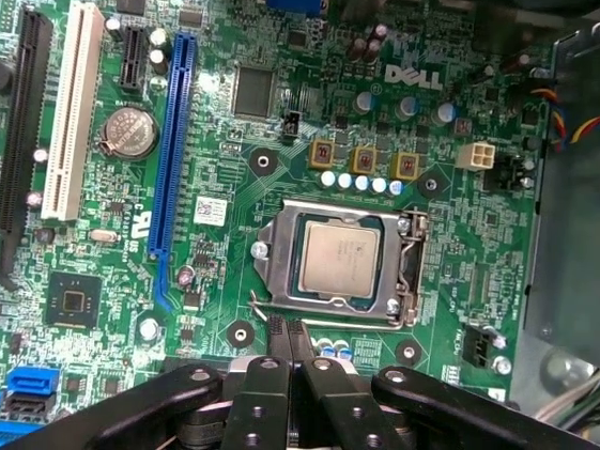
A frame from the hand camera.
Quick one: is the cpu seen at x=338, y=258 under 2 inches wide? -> yes
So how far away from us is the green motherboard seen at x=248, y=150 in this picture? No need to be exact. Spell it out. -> seven inches
